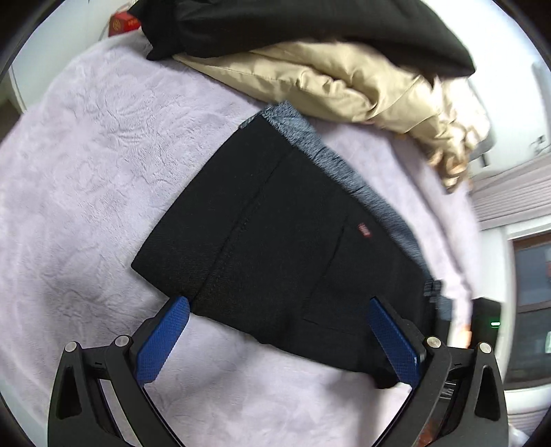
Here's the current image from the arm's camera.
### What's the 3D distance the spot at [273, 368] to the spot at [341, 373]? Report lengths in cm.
About 8.0 cm apart.

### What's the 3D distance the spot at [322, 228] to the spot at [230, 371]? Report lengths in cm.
About 12.6 cm apart.

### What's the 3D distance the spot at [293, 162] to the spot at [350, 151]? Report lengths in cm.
About 10.2 cm apart.

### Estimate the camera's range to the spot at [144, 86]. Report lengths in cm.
That's 11.3 cm.

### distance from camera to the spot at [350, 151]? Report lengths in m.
About 0.227 m from the camera.

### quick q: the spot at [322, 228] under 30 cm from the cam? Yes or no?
Yes

